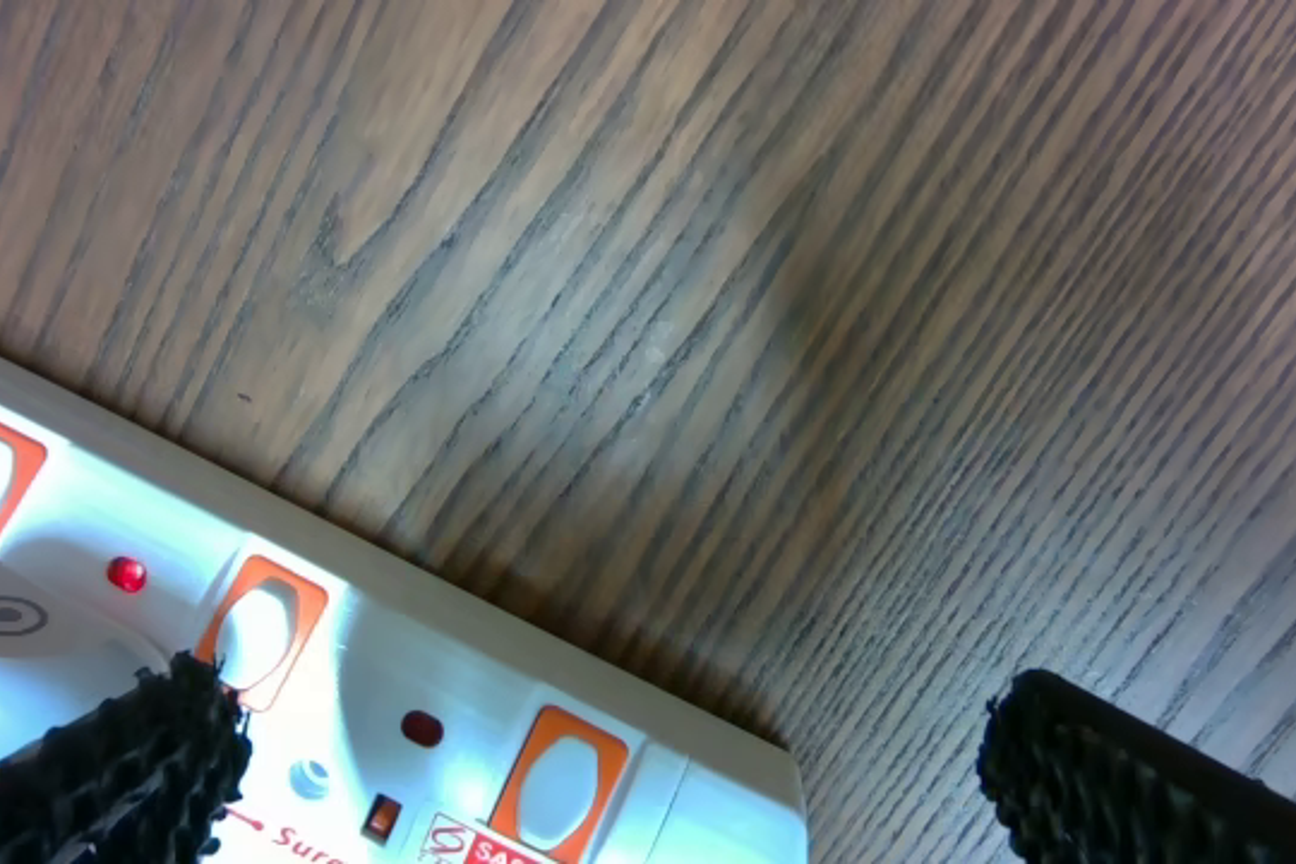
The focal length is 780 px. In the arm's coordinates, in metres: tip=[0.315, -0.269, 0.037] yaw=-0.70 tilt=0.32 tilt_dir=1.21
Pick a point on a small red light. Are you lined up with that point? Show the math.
Small red light: pixel (126, 572)
Spot straight below the gripper: (657, 591)
Error right in the image ≈ -0.084 m
Error up in the image ≈ 0.006 m
Image right, in the arm's axes = (cos(yaw), sin(yaw)) = (cos(-0.70), sin(-0.70)) = (0.765, -0.644)
Image up, in the arm's axes = (-sin(yaw), cos(yaw)) = (0.644, 0.765)
Move = error right * image right + error up * image up = -0.084 * (0.765, -0.644) + 0.006 * (0.644, 0.765) = (-0.060, 0.059) m
Goal = tip + move = (0.315, -0.269) + (-0.060, 0.059) = (0.255, -0.210) m
Length of the move = sqrt((-0.060)^2 + 0.059^2) = 0.084 m
Lined up (within 0.02 m)? 0.084 >= 0.02, so no
